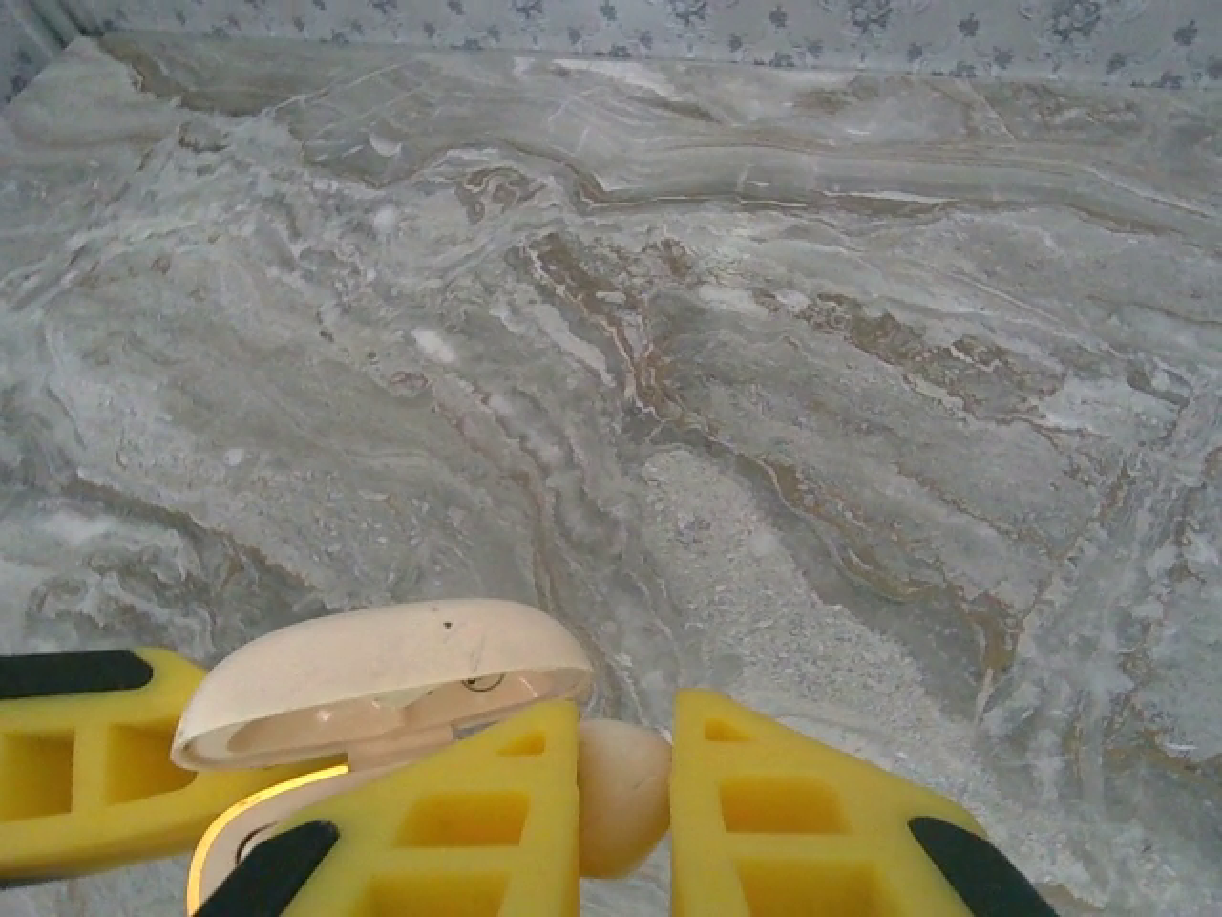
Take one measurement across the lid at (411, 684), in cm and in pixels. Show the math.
Real span ~ 5.0 cm
Opposite edges: (175, 731), (584, 650)
Span in the image = sqrt((584 - 175)**2 + (731 - 650)**2) = 417 px
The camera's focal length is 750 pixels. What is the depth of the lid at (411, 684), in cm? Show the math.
Depth = focal length * real span / span in the image = 750 * 5.0 / 417 = 9.0 cm
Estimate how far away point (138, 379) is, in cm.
40.8
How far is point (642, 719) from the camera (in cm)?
28.6
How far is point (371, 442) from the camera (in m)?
0.367
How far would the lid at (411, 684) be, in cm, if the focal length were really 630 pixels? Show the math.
Depth = focal length * real span / span in the image = 630 * 5.0 / 417 = 7.6 cm
